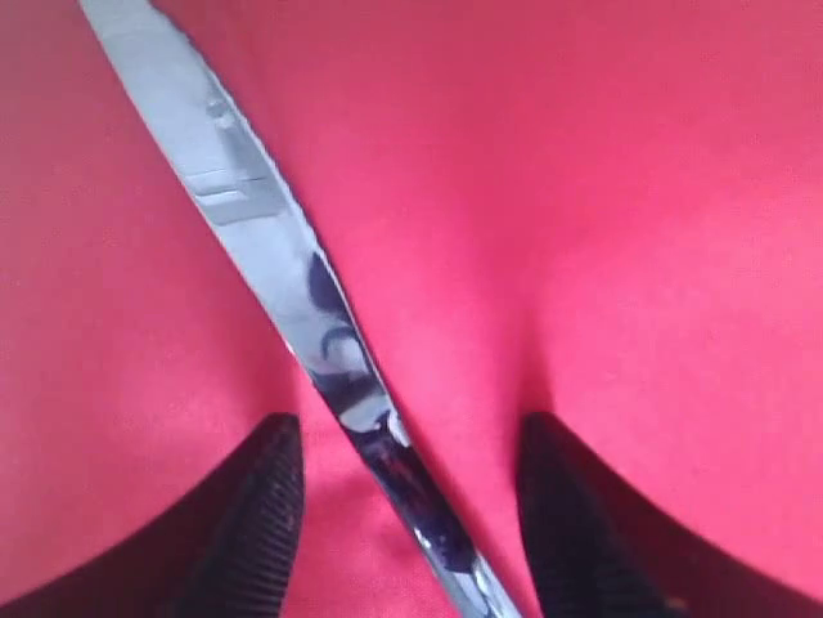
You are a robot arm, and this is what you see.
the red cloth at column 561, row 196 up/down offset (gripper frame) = Up 48 mm.
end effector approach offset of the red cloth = 13 mm.
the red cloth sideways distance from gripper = Right 26 mm.
